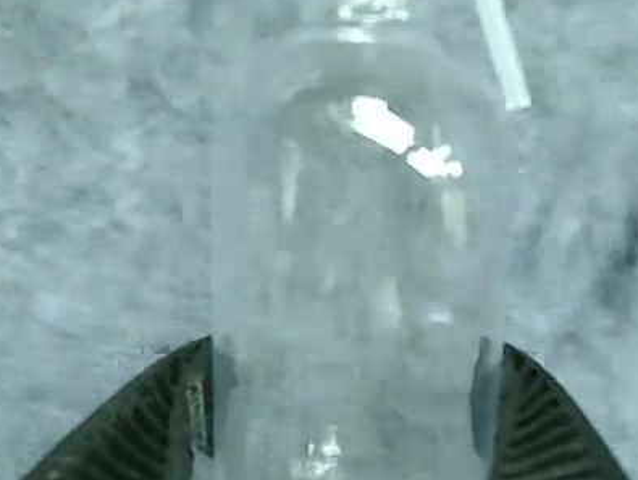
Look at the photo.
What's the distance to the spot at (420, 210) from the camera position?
11.1 centimetres.
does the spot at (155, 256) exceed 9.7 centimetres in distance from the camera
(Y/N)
Y.
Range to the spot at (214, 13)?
11.2 centimetres.
